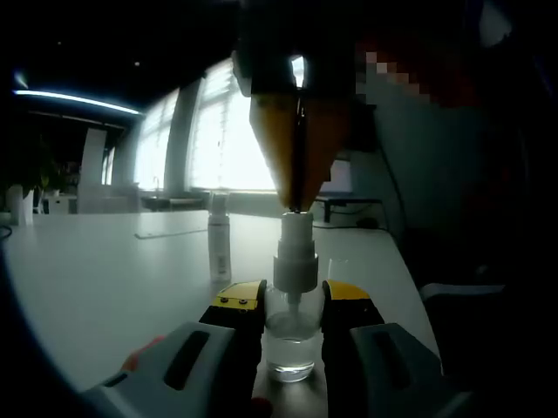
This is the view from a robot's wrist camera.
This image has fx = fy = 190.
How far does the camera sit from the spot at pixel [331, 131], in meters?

0.080 m

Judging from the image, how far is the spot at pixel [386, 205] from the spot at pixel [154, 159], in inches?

134.2 in

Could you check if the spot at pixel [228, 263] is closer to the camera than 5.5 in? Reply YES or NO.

NO

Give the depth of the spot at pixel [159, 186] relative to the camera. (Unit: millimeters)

2463 mm

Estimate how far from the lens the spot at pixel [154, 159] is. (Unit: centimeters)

262.5 cm

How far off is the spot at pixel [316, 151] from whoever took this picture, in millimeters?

81 mm

